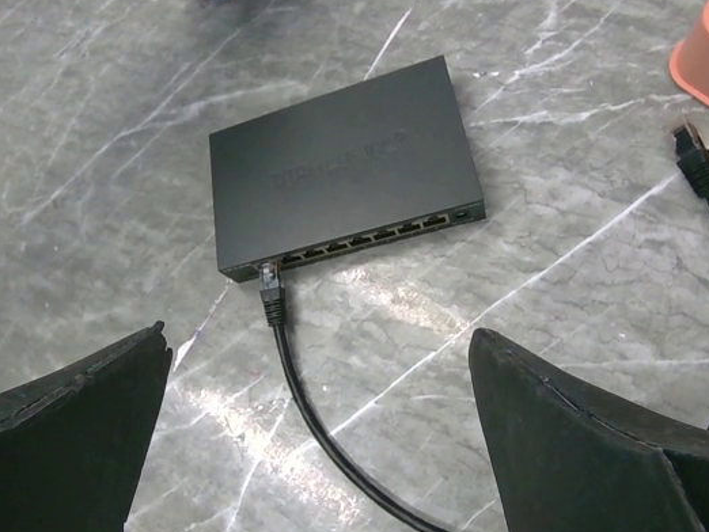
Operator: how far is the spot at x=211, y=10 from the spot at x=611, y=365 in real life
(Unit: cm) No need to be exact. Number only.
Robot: 39
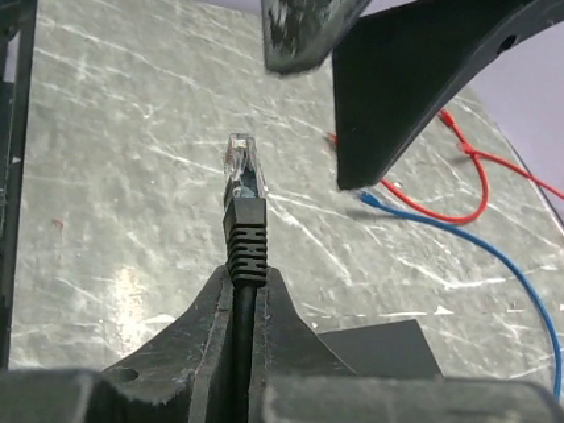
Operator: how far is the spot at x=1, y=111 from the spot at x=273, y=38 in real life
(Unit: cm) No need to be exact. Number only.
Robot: 45
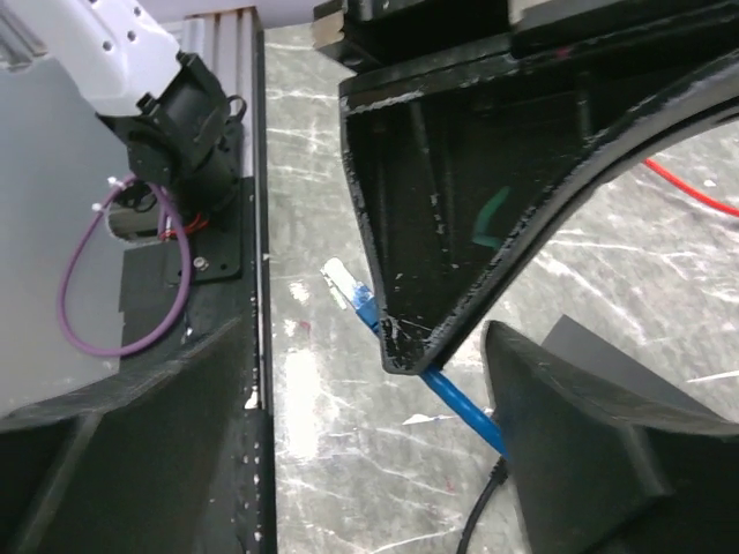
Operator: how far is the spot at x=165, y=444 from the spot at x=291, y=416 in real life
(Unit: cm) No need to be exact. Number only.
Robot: 28
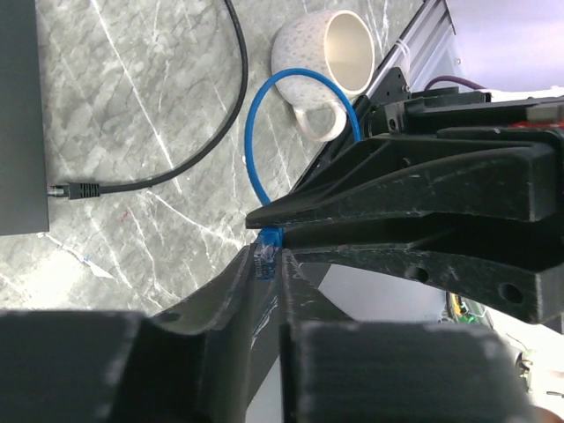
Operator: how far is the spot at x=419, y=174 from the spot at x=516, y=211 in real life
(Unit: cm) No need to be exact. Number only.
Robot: 3
